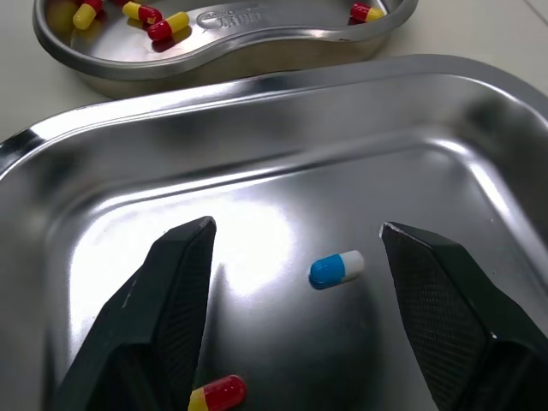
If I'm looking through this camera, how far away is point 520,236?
The camera sees point 520,236 at a depth of 11.8 centimeters.

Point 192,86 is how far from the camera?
In this image, the depth of point 192,86 is roughly 13.6 centimeters.

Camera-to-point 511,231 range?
In camera coordinates, point 511,231 has a depth of 12.0 centimeters.

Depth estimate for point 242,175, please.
The distance from the camera to point 242,175 is 13.0 centimeters.

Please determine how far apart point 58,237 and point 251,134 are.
The direct distance between point 58,237 and point 251,134 works out to 7.6 centimeters.

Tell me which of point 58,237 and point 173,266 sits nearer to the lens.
Weighing point 58,237 against point 173,266 for camera distance, the nearer is point 173,266.

